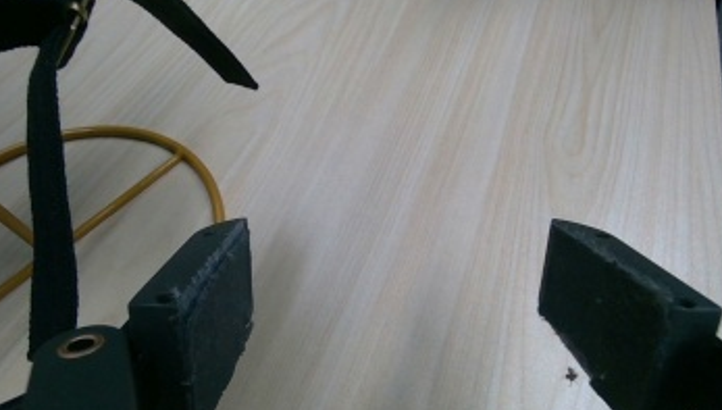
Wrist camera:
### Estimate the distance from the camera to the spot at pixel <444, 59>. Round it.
From the viewpoint of this photo, the spot at pixel <444, 59> is 27 centimeters away.

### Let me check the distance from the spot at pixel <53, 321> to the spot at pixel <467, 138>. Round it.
The spot at pixel <53, 321> and the spot at pixel <467, 138> are 20 centimeters apart.

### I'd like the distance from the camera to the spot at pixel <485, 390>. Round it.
The spot at pixel <485, 390> appears at a camera distance of 16 centimeters.

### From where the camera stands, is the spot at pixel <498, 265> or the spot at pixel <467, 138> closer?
The spot at pixel <498, 265> and the spot at pixel <467, 138> differ in depth, and the closer of them is the spot at pixel <498, 265>.

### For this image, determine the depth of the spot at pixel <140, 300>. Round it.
The spot at pixel <140, 300> is at a depth of 7 centimeters.

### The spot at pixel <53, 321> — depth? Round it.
The camera is separated from the spot at pixel <53, 321> by 8 centimeters.

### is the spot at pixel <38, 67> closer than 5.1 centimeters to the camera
No

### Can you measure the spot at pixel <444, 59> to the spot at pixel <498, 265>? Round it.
Taking depth into account, the spot at pixel <444, 59> and the spot at pixel <498, 265> are 14 centimeters apart.

